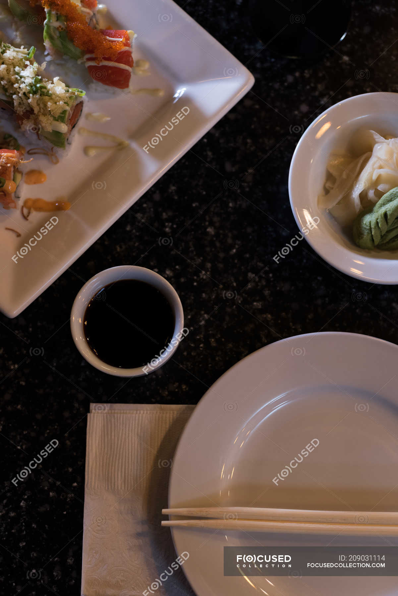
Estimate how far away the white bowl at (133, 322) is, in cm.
54.2
